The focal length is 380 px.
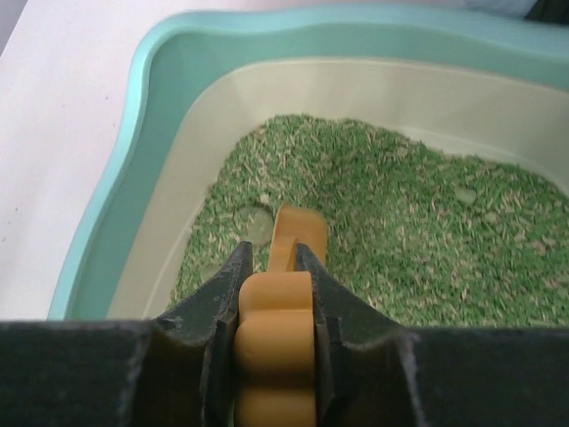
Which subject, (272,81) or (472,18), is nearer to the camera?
(472,18)

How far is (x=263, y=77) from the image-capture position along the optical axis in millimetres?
300

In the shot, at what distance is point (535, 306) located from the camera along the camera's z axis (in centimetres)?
25.9

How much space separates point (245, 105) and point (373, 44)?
13.2 cm

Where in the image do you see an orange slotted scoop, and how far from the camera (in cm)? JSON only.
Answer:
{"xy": [275, 345], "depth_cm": 8.4}

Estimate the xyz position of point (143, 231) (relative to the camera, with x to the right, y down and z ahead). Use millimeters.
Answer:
(-107, 14, 289)

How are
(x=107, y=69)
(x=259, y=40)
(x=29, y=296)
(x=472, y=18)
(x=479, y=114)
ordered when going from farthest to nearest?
(x=107, y=69) → (x=29, y=296) → (x=479, y=114) → (x=259, y=40) → (x=472, y=18)

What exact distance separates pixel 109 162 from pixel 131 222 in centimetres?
5.9

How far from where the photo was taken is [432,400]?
0.037m

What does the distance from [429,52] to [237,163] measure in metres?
0.185

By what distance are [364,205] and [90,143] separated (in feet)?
1.093

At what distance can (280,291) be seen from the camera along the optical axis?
0.095 m

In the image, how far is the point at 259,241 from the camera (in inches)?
12.85

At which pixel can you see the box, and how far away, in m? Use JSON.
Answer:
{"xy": [129, 158], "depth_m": 0.224}

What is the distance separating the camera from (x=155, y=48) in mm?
203

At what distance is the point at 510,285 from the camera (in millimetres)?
271

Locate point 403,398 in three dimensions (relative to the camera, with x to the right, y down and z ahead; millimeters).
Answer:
(12, 19, 39)

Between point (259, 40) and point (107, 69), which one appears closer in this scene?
point (259, 40)

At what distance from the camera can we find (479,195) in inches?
11.65
